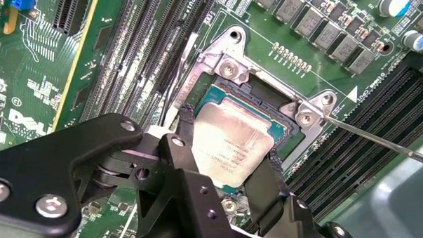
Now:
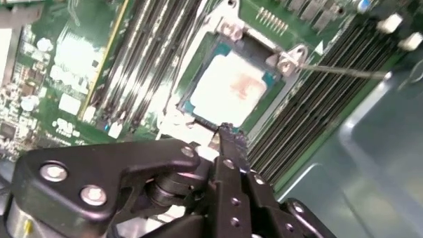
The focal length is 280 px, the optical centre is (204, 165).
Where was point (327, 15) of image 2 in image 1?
[368, 53]
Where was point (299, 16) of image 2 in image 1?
[328, 53]
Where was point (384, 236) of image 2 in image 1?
out of view
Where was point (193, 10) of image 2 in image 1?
[183, 46]
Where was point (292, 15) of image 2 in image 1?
[319, 53]
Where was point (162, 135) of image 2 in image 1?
hidden
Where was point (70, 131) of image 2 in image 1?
hidden
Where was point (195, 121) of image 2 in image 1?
hidden
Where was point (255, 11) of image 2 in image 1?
[267, 47]
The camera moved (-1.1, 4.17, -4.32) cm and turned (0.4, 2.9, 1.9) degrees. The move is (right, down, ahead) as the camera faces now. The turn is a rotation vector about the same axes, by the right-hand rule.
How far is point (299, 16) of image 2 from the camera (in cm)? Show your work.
Same point in image 1: (328, 53)
Lens distortion: small
Without the rotation = (328, 53) rotated by (-0.4, -2.9, -1.9) degrees = (307, 54)
Disparity in y = 54 - 16 = 38 px
Pixels from centre = 54 - 165 = -111 px
Depth = (focal length * move down - pixels from centre * move ahead) / disparity = (280 * 4.17 - (-111) * (-4.32)) / 38 = (1167.6 - 479.52) / 38 = 688.08 / 38 = 18.1 cm
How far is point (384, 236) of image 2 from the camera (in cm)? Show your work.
Same point in image 1: out of view, so can't triangulate
Depth: about 15.0 cm
